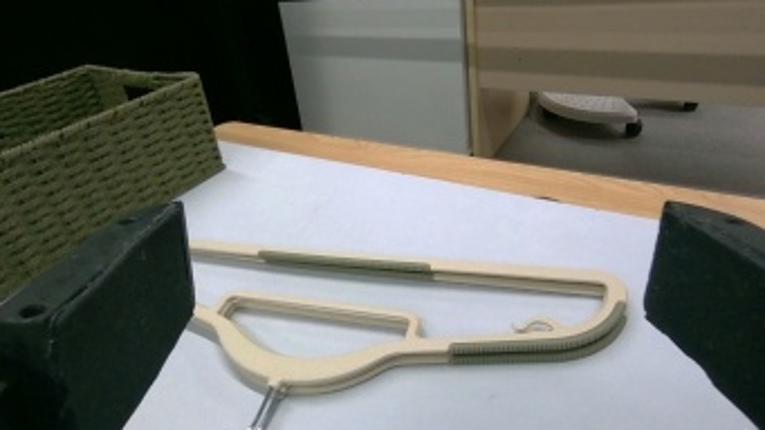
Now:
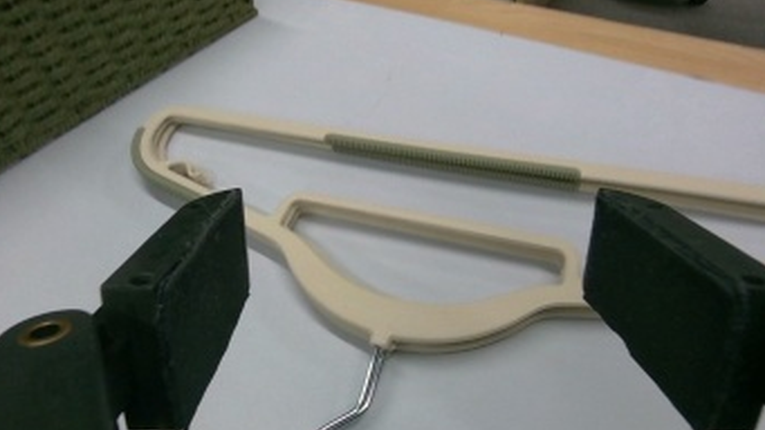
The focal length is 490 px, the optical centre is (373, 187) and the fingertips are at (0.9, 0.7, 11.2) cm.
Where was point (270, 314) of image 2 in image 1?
[203, 376]
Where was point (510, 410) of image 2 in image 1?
[361, 427]
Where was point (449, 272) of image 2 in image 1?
[332, 338]
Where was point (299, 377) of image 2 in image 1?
[218, 416]
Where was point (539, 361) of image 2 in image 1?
[385, 394]
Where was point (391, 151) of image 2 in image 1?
[304, 260]
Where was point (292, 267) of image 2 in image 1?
[222, 342]
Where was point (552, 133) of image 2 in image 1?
[423, 241]
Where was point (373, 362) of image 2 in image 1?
[270, 401]
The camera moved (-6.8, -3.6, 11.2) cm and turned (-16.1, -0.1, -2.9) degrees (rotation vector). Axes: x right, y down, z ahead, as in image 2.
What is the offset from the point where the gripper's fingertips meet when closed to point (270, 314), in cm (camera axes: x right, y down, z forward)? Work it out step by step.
Same point in image 1: (203, 376)
Lens distortion: small
Corrected for the turn = (203, 376) rotated by (16.1, 0.1, 2.9) degrees = (209, 222)
Parallax in y = 222 − 314 = -92 px
Pixels from centre = 222 − 187 = 35 px
Depth = (focal length × move down − pixels from centre × move ahead) / parallax = (490 × (-3.6) − 35 × 11.2) / (-92) = (-1764 − 392) / (-92) = -2156 / (-92) = 23.4 cm
Right of the camera = (x − centre x) × depth / focal length = (270 − 373) × 23.4 / 490 = -4.9 cm
Down from the camera = (y − centre y) × depth / focal length = (314 − 187) × 23.4 / 490 = 6.1 cm
Offset = (right, down, depth) − fingertips = (-4.9, 6.1, 23.4) − (0.9, 0.7, 11.2) = (-5.8, 5.4, 12.2) cm
Would closing now pinch that exact spot? no
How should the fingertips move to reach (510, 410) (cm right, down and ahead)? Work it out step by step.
Same point in image 1: (361, 427)
Lens distortion: small
Corrected for the turn = (361, 427) rotated by (16.1, 0.1, 2.9) degrees = (355, 273)
Parallax in x = 355 − 510 = -155 px
Pixels from centre = 355 − 373 = -18 px
Depth = (focal length × move right − pixels from centre × move ahead) / parallax = (490 × (-6.8) − (-18) × 11.2) / (-155) = (-3332 − (-201.6)) / (-155) = -3130.4 / (-155) = 20.2 cm
Right of the camera = (x − centre x) × depth / focal length = (510 − 373) × 20.2 / 490 = 5.6 cm
Down from the camera = (y − centre y) × depth / focal length = (410 − 187) × 20.2 / 490 = 9.2 cm
Offset = (right, down, depth) − fingertips = (5.6, 9.2, 20.2) − (0.9, 0.7, 11.2) = (4.7, 8.5, 9.0) cm
Would closing now pinch that exact spot? no
